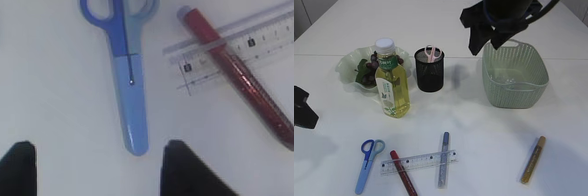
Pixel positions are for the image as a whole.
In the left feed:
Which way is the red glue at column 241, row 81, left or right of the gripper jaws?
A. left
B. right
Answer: B
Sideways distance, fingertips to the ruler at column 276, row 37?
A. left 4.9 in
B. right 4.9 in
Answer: B
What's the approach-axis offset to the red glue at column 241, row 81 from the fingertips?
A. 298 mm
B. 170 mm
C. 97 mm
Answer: B
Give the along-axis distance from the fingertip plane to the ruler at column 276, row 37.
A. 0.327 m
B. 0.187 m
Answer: B
